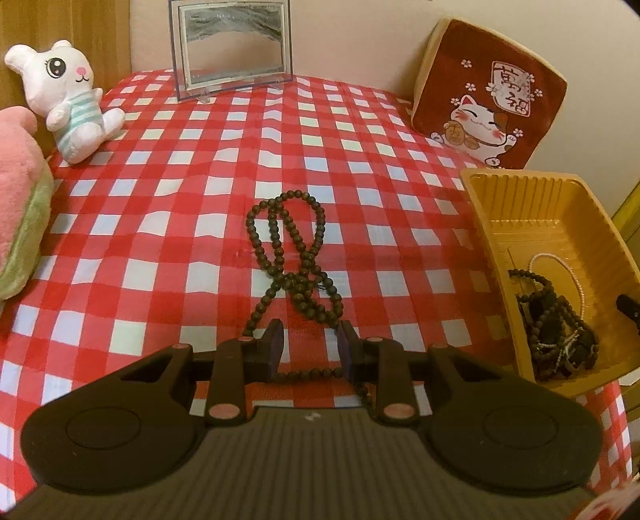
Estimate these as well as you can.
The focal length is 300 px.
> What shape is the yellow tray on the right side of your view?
The yellow tray is rectangular with rounded corners.
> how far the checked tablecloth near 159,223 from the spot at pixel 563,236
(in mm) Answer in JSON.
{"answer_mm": 511}
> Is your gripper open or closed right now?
My gripper is open, with a gap between its two fingers.
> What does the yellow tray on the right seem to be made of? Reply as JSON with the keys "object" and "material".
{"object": "yellow tray", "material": "plastic"}
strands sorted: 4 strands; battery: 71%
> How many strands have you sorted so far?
4 strands
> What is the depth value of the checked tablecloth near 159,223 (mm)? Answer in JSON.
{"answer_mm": 247}
